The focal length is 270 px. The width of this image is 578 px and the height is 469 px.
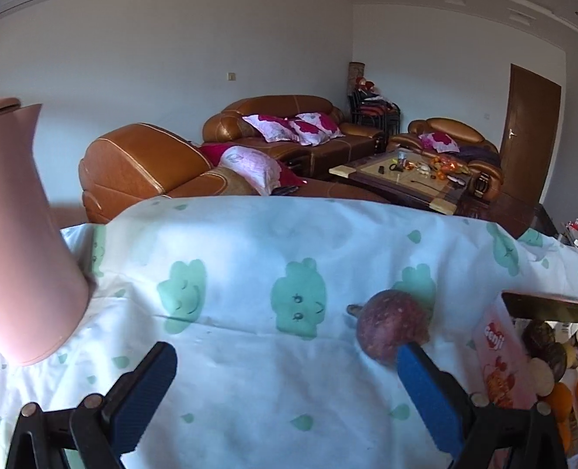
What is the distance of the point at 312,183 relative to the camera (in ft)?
5.025

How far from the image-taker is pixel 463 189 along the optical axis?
154.3 cm

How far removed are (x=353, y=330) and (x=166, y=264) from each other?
16.2cm

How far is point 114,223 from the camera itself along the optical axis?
0.222 meters

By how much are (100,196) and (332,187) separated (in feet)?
4.404

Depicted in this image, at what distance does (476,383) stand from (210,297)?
0.736ft

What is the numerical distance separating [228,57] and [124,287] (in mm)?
2808

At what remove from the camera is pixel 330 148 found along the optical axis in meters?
2.444

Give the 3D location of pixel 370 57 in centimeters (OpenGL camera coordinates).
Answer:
(135.0, 301.5, -359.0)

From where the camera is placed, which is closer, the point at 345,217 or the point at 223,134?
the point at 345,217

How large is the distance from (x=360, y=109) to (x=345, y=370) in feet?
13.588

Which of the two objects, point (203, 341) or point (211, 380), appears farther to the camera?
point (203, 341)

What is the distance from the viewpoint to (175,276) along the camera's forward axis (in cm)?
20.7

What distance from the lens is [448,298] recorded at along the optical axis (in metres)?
0.191

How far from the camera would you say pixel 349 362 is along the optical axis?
0.548ft

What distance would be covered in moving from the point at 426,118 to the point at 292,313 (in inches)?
173.35

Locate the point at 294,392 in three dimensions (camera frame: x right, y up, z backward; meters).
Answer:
(0.004, -0.100, -0.147)

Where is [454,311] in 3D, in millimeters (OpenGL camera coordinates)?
(143, -61, -190)

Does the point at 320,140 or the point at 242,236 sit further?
the point at 320,140

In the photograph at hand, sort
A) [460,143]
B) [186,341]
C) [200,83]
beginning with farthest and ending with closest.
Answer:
[460,143] → [200,83] → [186,341]

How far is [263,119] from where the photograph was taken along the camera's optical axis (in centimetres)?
223.6

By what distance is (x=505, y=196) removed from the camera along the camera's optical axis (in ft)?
10.266

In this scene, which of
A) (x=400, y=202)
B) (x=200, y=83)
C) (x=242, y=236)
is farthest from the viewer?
(x=200, y=83)
